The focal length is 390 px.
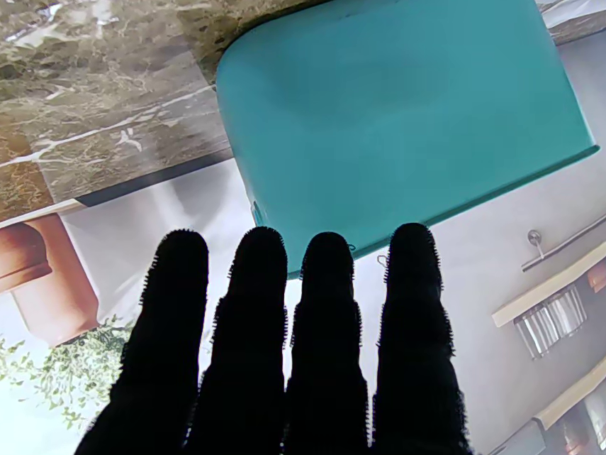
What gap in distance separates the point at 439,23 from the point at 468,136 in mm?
74

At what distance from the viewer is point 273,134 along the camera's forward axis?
22.9cm

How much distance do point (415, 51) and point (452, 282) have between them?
1.719 ft

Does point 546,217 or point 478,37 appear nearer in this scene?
point 478,37

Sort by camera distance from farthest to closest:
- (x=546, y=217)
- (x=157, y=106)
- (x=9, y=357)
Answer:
(x=546, y=217) > (x=9, y=357) > (x=157, y=106)

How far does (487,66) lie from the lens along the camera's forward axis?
0.239 meters

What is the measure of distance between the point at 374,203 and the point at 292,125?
2.57 inches

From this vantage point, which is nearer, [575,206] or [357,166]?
[357,166]

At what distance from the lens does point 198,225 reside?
1.880 feet

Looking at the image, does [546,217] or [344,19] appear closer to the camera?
[344,19]

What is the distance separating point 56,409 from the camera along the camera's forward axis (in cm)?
49.9

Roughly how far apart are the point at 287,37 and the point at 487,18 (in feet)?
0.434

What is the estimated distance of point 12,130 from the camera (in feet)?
0.797

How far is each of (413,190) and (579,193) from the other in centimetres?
76.0

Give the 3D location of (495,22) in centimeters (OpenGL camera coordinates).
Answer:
(12.5, 13.3, -24.5)

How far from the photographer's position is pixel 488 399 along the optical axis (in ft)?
2.186

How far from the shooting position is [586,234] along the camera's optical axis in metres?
0.768

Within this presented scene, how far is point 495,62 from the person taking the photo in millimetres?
240

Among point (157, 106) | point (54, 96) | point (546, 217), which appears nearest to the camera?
point (54, 96)

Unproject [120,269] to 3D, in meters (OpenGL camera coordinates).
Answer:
(-0.245, -0.056, -0.534)

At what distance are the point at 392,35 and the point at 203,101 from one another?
0.161 metres

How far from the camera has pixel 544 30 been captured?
252mm

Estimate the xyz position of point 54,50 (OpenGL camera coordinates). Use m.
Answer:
(-0.114, 0.081, -0.183)
